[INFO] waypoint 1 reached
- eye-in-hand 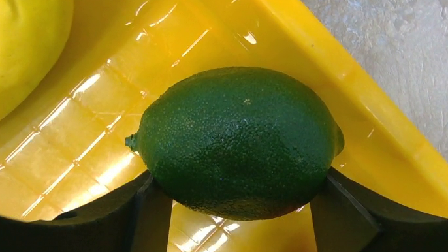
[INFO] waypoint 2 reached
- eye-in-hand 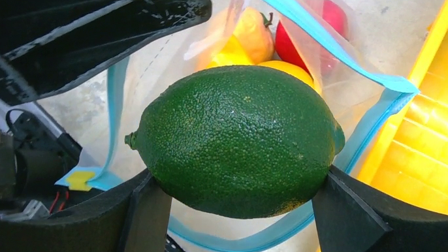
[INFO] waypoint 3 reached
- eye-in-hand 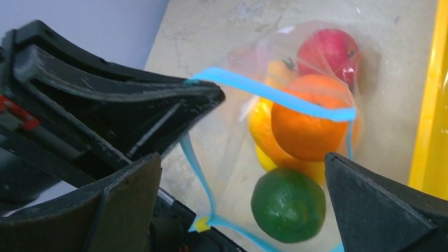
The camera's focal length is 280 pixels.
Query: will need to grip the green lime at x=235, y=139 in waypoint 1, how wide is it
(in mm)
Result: Close to 71 millimetres.
